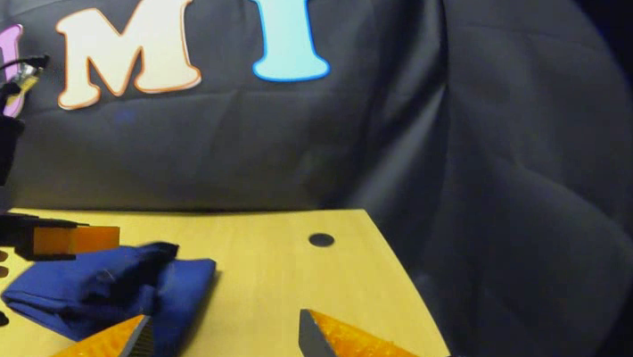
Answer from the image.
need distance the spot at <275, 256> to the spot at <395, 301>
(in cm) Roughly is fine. 24
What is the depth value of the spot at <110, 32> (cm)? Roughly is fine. 46
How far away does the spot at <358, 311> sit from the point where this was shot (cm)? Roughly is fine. 38
